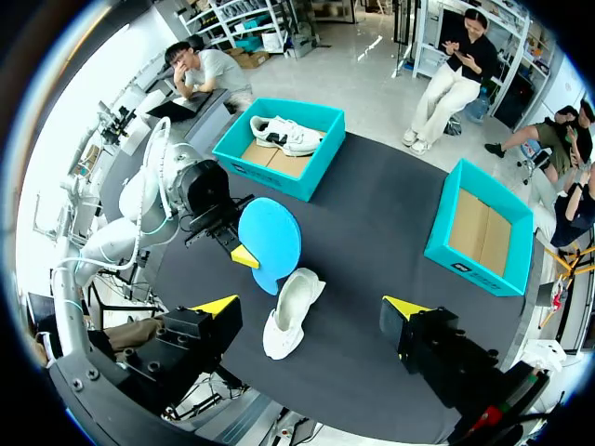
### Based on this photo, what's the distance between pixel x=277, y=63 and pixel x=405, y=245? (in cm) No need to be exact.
331

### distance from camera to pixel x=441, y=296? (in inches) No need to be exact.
19

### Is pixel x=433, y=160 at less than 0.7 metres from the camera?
No

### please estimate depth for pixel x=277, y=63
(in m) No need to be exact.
2.26

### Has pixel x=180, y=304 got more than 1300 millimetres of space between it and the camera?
No

